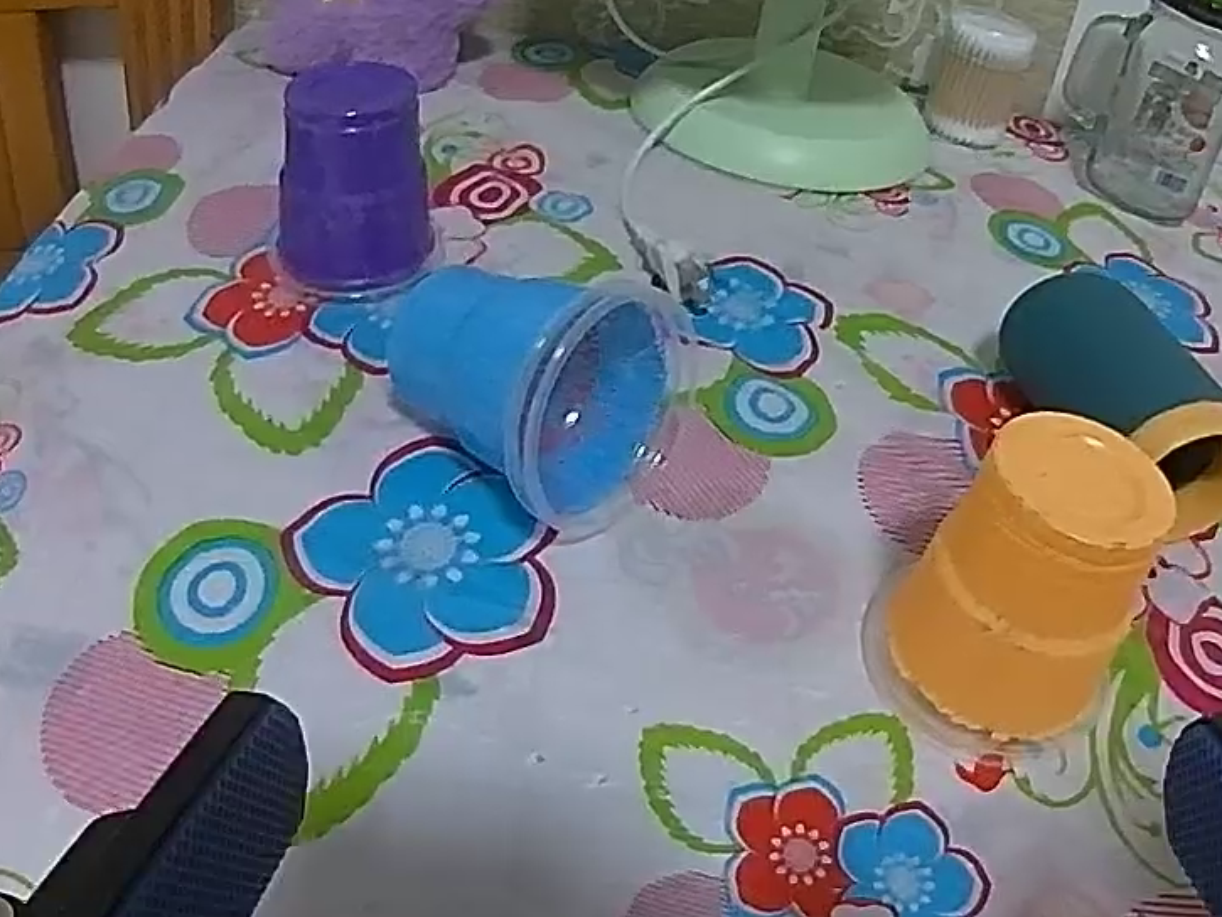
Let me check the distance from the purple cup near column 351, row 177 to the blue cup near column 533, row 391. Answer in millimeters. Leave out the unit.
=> 144
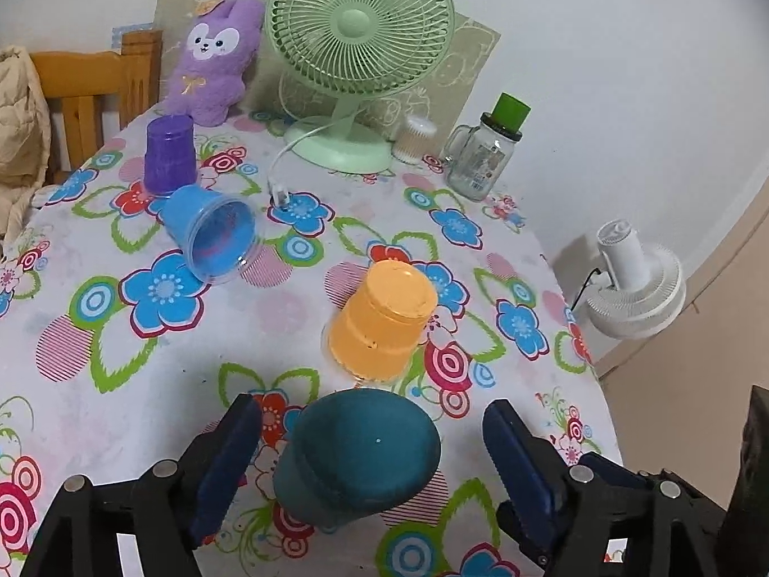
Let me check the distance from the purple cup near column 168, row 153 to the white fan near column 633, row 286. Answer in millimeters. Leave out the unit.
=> 901
